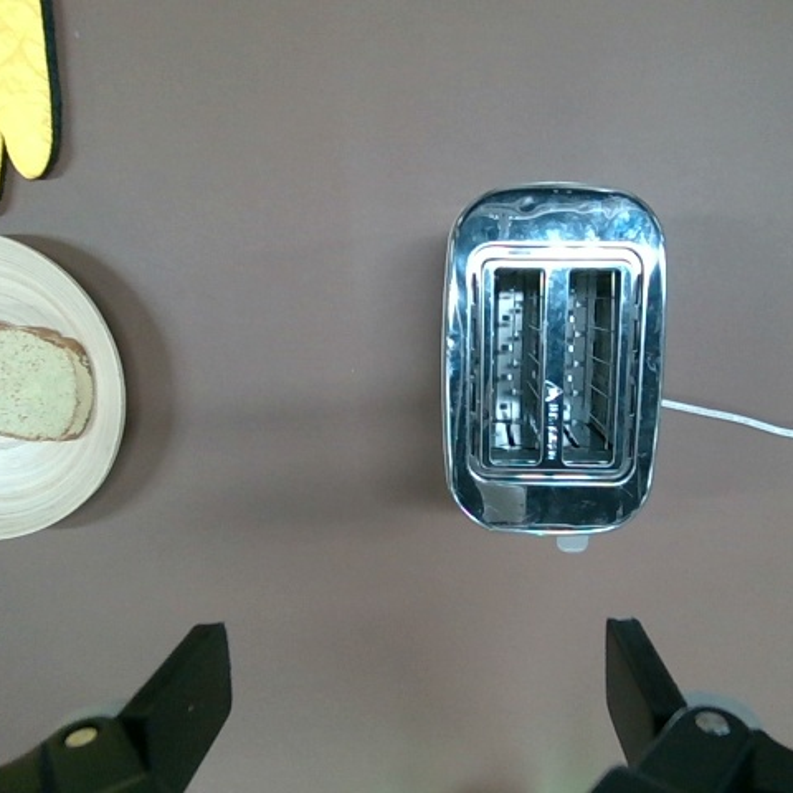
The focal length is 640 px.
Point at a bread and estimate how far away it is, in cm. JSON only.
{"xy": [20, 380], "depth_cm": 61.6}
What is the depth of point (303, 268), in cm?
62.0
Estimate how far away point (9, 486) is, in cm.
65.0
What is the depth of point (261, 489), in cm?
65.7
